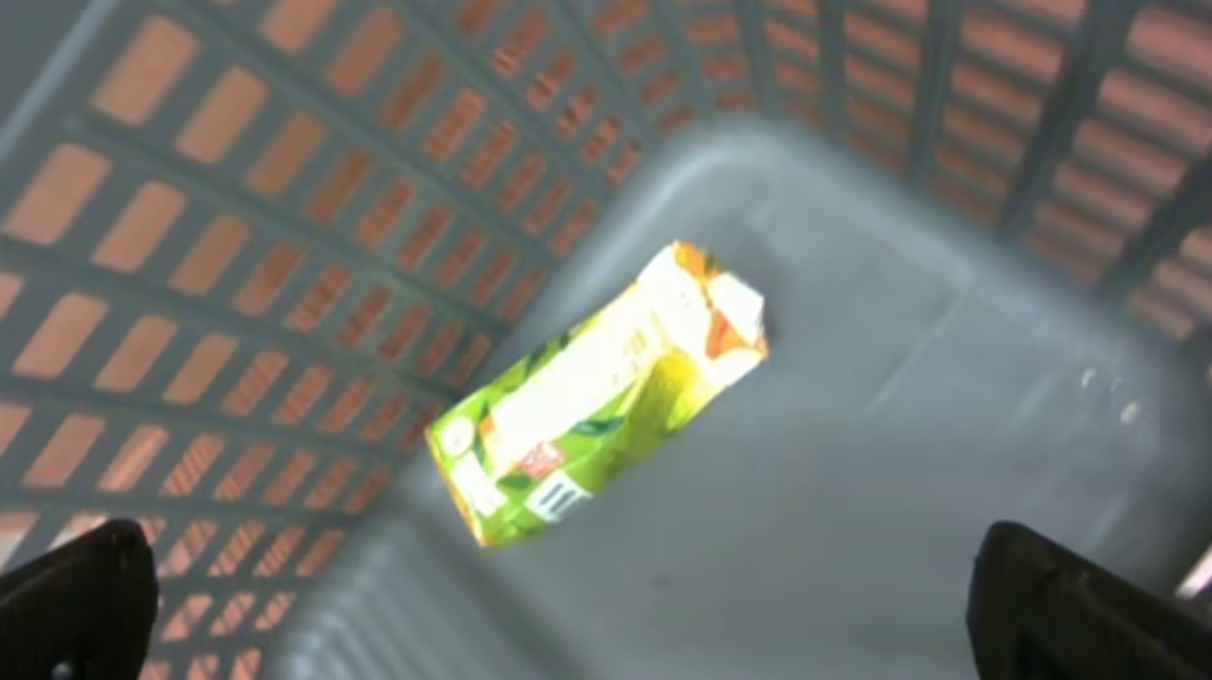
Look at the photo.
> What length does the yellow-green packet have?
13.7 cm
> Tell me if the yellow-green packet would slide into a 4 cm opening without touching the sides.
no
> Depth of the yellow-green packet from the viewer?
28.6 cm
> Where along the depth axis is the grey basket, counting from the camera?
21.1 cm
